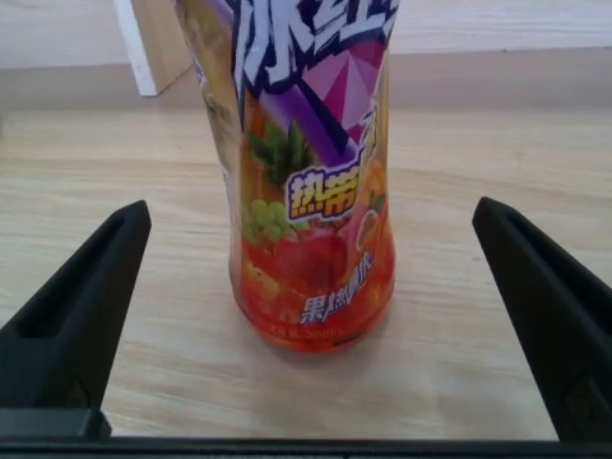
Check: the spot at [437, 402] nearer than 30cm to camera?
Yes
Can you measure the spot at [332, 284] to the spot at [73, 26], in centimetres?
About 52.5cm, straight-line.
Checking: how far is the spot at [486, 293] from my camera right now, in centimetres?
Looks like 18.7cm.
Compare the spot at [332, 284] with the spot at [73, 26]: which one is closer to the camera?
The nearer one is the spot at [332, 284].
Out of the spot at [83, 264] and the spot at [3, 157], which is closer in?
Should be the spot at [83, 264].
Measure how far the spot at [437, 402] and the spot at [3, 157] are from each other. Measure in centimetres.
I get 37.2cm.
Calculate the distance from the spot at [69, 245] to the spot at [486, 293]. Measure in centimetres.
That's roughly 22.4cm.
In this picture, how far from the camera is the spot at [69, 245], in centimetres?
Close to 23.8cm.
